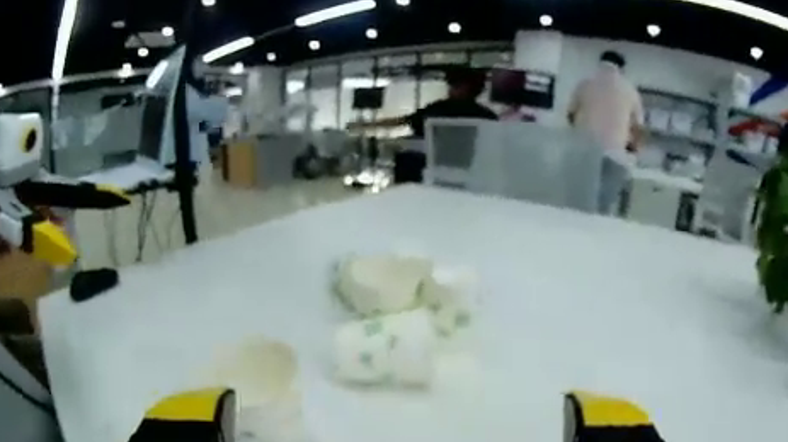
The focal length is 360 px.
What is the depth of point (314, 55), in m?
5.255
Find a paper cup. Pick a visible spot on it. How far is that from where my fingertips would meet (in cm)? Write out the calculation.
Where the fingertips would meet: pixel (422, 384), depth ~ 12.8 cm
Paper cup: pixel (385, 349), depth ~ 29.1 cm
Forward = object depth - fingertip depth = 29.1 - 12.8 = 16.3 cm
Right of the fingertips ~ -1.7 cm
Down from the fingertips ~ 3.8 cm
Distance = sqrt(forward**2 + right**2 + down**2) = sqrt(16.3**2 + (-1.7)**2 + 3.8**2) = 16.8 cm
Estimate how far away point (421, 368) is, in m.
0.292
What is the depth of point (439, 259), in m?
0.617
